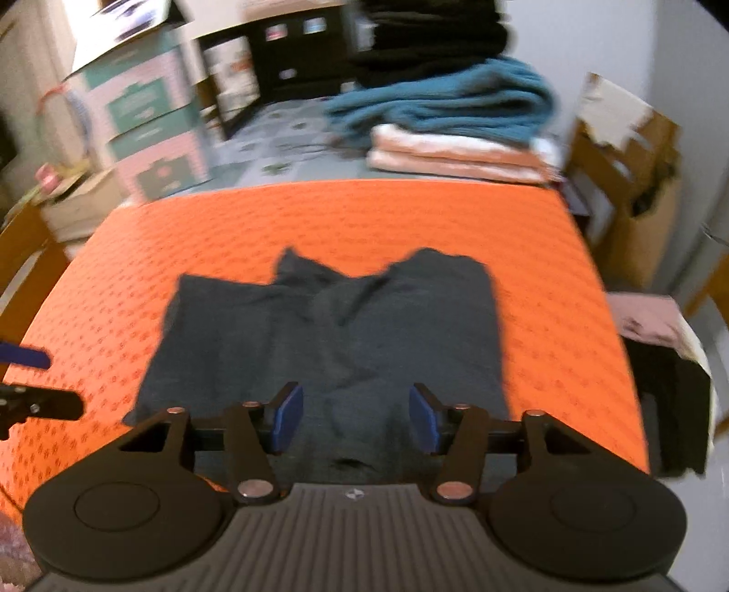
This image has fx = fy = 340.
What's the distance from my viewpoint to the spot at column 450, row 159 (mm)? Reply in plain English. Estimated at 441 mm.
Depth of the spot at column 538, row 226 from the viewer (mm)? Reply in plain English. Roughly 377 mm from the viewpoint.
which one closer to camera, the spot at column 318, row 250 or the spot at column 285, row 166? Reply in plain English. The spot at column 318, row 250 sits closer.
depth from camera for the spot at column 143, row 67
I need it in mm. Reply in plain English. The spot at column 143, row 67 sits about 348 mm away.
